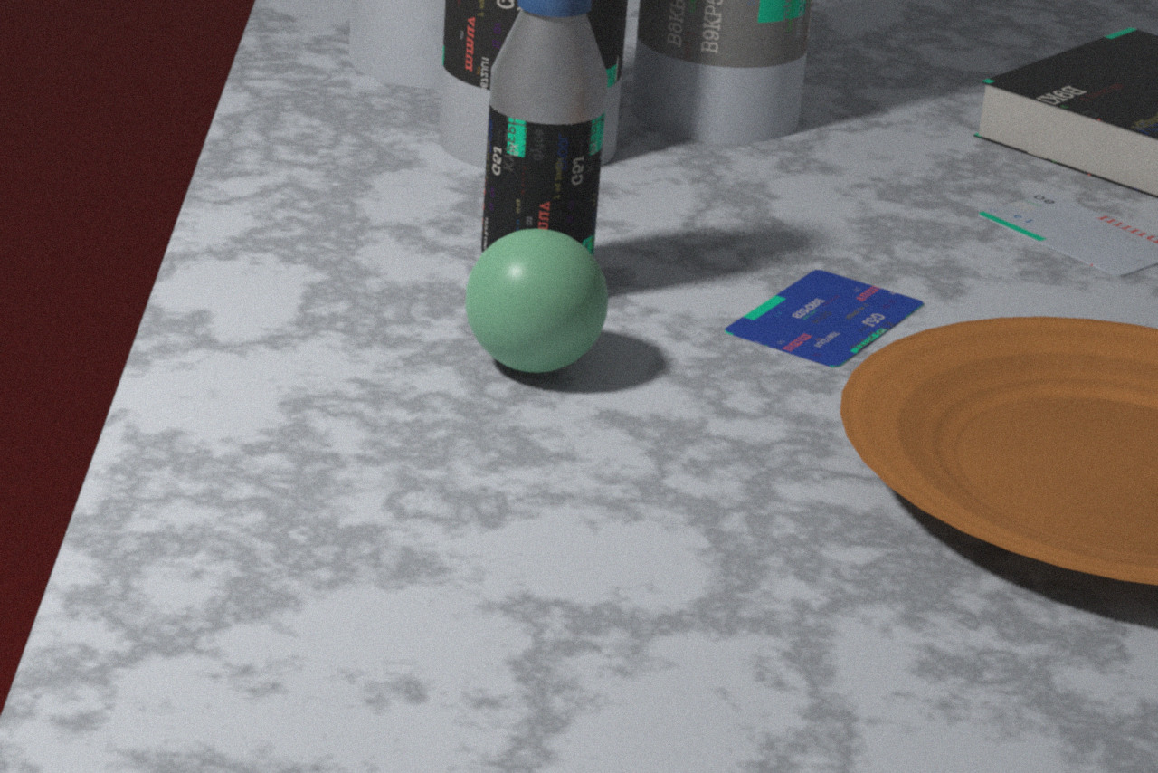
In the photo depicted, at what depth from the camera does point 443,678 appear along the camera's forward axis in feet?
2.45

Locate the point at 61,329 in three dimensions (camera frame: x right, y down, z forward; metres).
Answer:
(-0.579, -0.064, 2.649)

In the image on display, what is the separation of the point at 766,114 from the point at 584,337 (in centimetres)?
31.2

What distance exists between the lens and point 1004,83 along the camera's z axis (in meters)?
1.22

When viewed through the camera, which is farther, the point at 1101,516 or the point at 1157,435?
the point at 1157,435

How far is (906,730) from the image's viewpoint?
0.74m

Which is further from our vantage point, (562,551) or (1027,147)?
(1027,147)

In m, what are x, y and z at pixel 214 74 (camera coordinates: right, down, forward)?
(-0.529, -0.453, 3.442)

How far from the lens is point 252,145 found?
3.768ft

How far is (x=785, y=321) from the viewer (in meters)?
1.00

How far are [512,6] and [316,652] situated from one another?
43.9 centimetres

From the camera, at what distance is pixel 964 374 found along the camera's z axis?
94.7cm

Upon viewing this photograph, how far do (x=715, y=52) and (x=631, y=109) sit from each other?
0.232ft

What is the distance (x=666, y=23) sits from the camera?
1.18 metres

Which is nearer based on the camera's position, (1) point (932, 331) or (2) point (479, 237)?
(1) point (932, 331)

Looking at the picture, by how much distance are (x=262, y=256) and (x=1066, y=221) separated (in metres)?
0.39

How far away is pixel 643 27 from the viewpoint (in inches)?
47.29

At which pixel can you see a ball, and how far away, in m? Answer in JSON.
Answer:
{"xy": [536, 300], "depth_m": 0.911}
